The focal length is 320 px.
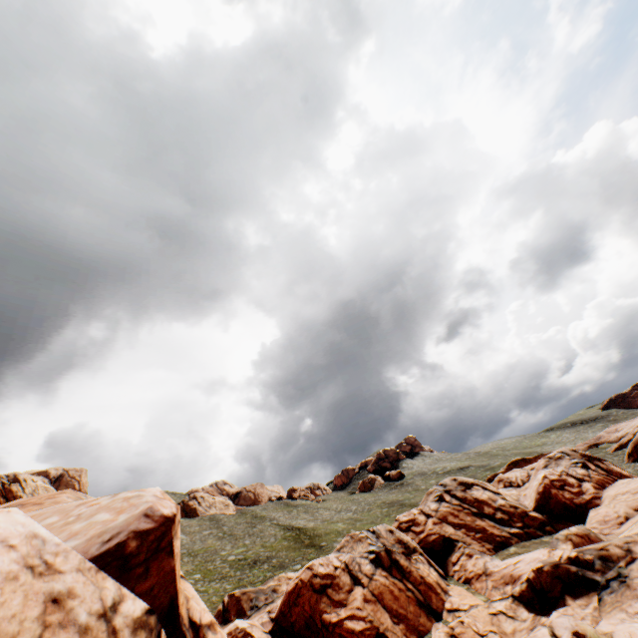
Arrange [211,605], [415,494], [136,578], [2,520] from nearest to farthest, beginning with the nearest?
[2,520]
[136,578]
[211,605]
[415,494]

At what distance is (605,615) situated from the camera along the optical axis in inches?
746

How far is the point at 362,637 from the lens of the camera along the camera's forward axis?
2159 cm

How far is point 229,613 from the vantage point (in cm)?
3072

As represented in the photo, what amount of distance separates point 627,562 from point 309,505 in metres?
63.0

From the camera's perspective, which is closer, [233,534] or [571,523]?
[571,523]

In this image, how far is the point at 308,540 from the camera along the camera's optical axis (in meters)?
50.6

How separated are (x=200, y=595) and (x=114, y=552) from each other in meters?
41.5

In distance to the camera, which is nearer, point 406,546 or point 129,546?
point 129,546

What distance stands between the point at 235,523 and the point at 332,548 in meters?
29.5

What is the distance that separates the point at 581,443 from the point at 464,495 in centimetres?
4067

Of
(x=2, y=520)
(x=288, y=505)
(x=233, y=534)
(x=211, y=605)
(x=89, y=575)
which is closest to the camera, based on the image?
(x=2, y=520)

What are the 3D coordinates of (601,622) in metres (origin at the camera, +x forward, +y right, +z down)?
(18.47, 16.36, 17.57)

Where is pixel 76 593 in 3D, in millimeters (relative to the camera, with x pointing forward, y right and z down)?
(6375, -4851, 5488)

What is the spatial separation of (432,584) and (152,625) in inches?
1120

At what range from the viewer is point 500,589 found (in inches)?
995

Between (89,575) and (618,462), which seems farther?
(618,462)

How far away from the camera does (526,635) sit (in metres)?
19.7

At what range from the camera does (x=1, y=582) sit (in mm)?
5531

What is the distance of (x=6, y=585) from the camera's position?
5.55m

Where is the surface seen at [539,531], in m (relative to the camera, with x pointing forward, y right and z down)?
(33.47, 23.17, 22.33)

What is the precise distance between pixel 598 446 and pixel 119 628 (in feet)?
259

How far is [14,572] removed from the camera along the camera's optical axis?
582 cm
